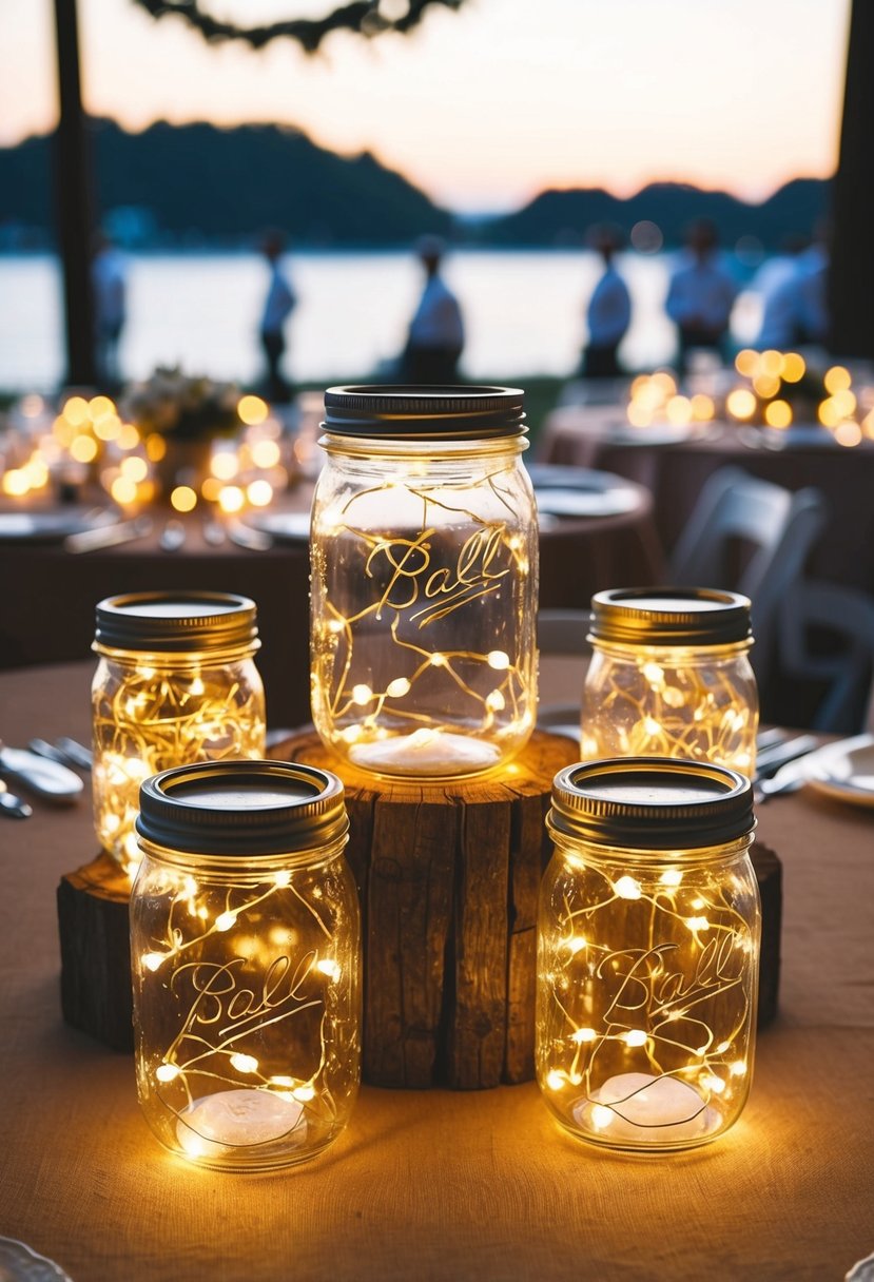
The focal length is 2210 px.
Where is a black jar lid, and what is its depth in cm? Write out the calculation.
Location: (241, 809)
Opposite edges: (141, 809), (344, 807)
Size in the image = sqrt((344 - 141)^2 + (809 - 807)^2) = 203 px
Real size: about 8.3 cm
Depth = focal length * real size / size in the image = 2210 * 8.3 / 203 = 90.4 cm
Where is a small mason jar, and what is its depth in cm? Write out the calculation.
Location: (246, 962)
Opposite edges: (243, 761), (250, 1169)
Size in the image = sqrt((250 - 243)^2 + (1169 - 761)^2) = 408 px
Real size: about 17.3 cm
Depth = focal length * real size / size in the image = 2210 * 17.3 / 408 = 93.7 cm
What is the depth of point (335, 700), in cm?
108.9
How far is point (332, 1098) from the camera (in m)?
0.960
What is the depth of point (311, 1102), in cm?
95.6
